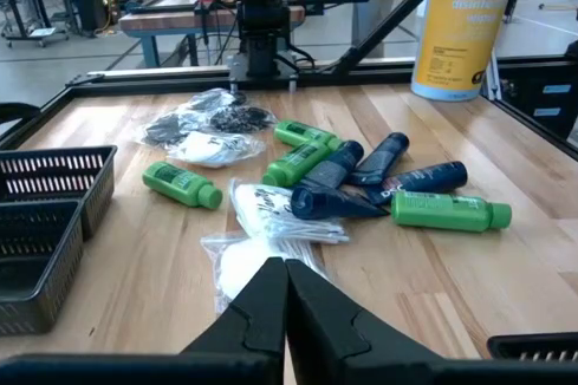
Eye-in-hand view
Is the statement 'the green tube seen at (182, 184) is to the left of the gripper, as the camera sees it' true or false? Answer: true
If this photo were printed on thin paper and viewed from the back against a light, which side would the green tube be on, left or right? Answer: right
